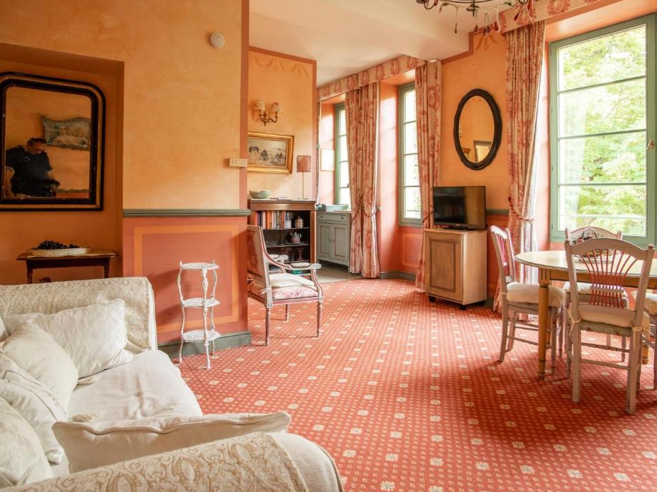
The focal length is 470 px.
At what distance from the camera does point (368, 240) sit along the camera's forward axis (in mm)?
7718

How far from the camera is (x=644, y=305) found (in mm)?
2917

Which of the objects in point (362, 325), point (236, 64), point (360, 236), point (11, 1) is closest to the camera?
point (11, 1)

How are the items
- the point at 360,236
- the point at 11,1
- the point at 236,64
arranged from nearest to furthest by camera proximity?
the point at 11,1, the point at 236,64, the point at 360,236

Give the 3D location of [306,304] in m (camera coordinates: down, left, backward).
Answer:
(0.77, 0.29, -6.07)

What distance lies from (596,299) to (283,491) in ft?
9.09

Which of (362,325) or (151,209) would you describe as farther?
(362,325)

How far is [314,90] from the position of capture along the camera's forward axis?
22.5 ft

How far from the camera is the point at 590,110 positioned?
492 centimetres

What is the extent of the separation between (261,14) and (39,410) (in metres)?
4.43

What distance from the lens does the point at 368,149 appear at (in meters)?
7.78

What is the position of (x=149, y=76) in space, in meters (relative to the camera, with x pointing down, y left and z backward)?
(-1.30, 1.37, -3.67)

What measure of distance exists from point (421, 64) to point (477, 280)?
3.12 metres

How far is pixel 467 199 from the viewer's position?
5697 mm

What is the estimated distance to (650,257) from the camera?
2.56 m

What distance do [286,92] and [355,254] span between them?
2915 mm

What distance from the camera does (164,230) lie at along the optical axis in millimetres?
3814

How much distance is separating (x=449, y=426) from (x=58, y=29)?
3.71m

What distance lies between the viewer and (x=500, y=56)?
5435 mm

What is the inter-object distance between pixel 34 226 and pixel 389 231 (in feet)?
17.0

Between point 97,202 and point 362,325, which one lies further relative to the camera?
point 362,325

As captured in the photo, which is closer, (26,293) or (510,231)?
(26,293)

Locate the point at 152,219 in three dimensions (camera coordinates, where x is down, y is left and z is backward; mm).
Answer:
(-212, 1395, -3754)
